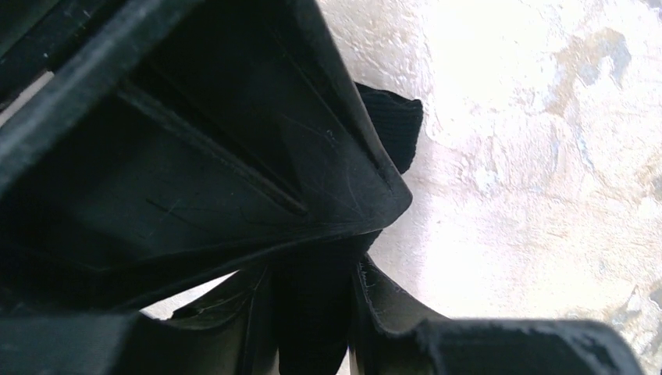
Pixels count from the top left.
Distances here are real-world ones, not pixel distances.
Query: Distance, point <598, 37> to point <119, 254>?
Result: 18.0 cm
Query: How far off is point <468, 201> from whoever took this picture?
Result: 15.0 cm
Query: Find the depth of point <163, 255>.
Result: 6.8 cm
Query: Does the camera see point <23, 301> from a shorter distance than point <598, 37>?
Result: yes
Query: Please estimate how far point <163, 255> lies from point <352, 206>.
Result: 4.5 cm
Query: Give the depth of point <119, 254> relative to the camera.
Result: 6.3 cm
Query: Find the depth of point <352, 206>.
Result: 8.8 cm
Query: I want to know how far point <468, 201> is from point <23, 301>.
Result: 14.6 cm
